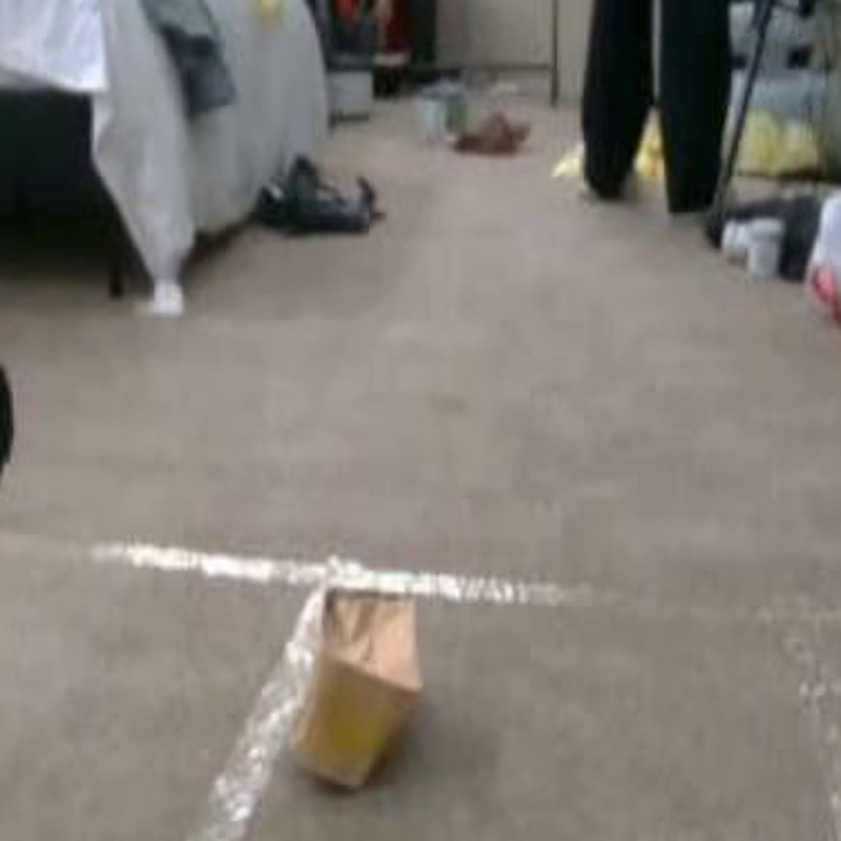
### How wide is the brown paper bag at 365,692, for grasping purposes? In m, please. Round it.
The brown paper bag at 365,692 has a width of 0.09 meters.

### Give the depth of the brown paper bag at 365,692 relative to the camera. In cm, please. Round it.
The camera is separated from the brown paper bag at 365,692 by 92 centimeters.

